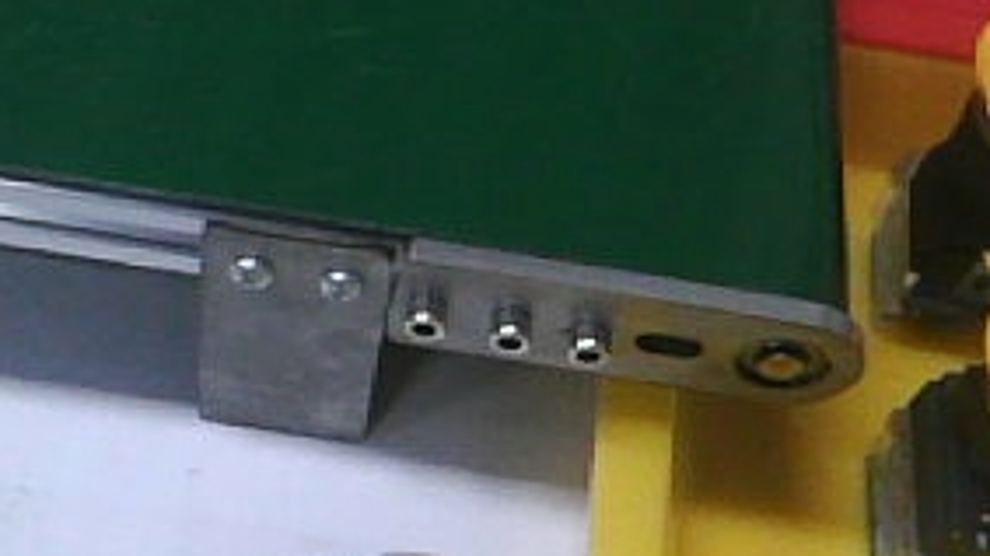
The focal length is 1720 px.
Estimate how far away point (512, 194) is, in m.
0.29
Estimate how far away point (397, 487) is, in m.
0.34
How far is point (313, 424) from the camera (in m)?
0.34
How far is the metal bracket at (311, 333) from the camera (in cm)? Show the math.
True span ≈ 3.2 cm
Edge pixels: (203, 318), (380, 343)
Span in the image = √((380 − 203)² + (343 − 318)²) = 179 px
Depth = focal length × true span / span in the image = 1720 × 3.2 / 179 = 30.7 cm
